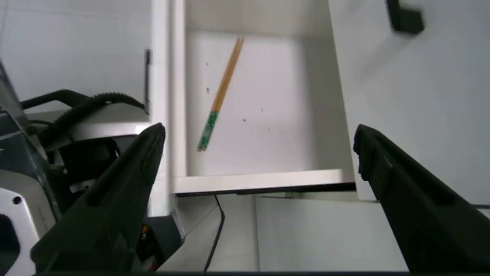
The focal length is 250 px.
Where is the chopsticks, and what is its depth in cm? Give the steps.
Location: (220, 96)
Edge pixels: (200, 151), (241, 36)
Size in pixels = sqrt((241 - 200)^2 + (151 - 36)^2) = 122 px
Real size: about 22.7 cm
Depth = focal length * real size / size in pixels = 250 * 22.7 / 122 = 46.5 cm
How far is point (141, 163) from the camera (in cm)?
9.5
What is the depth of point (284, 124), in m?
0.454
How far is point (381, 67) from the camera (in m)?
0.243
